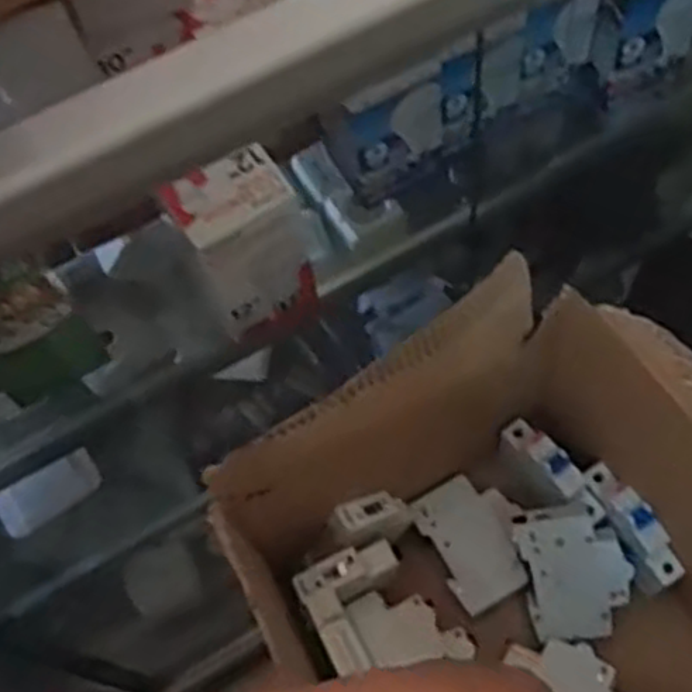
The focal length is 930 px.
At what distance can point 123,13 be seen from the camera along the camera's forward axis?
0.483 metres

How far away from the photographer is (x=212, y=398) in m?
0.908

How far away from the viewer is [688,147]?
101.6cm

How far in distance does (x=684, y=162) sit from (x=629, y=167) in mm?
62

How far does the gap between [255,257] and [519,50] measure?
0.699ft

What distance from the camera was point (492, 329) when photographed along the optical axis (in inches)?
20.70

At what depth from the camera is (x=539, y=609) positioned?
59.7 cm

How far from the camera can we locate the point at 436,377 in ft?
1.723

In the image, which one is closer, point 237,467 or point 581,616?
point 237,467

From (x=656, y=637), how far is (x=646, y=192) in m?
0.602

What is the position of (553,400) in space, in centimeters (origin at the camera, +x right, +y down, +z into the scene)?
(14.2, 3.7, 62.6)

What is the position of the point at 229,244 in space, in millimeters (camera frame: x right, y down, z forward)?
(-61, -54, 487)

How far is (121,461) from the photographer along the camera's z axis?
0.908 m

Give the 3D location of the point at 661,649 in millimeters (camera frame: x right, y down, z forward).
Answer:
(208, 197, 610)

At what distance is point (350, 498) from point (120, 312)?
34.4 centimetres

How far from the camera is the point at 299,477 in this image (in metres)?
0.522

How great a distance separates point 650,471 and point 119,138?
16.04 inches

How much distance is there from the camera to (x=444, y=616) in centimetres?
61.6

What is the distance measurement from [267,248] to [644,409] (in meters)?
0.268

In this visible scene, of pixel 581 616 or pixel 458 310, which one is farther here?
pixel 581 616
